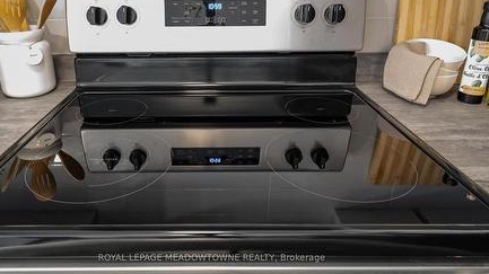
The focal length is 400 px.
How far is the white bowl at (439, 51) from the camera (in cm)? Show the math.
Endpoints: (408, 40), (463, 63)
Physical size ≈ 14.5 cm
Size in pixels = sqrt((463 - 408)^2 + (63 - 40)^2) = 60 px
Depth = focal length * physical size / size in pixels = 400 * 14.5 / 60 = 96.7 cm
